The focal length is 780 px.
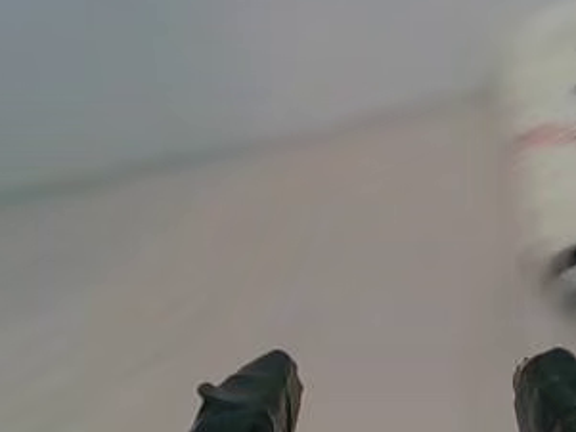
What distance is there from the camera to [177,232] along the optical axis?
89.2 centimetres

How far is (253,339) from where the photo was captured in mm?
692

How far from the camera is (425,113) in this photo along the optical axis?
930 mm

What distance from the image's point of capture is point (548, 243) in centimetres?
57.3

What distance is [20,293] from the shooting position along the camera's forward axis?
0.907m

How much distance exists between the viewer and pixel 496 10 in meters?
0.876

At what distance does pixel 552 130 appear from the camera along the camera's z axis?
706 mm

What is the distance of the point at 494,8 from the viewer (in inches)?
34.47

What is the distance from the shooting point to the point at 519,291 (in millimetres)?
608
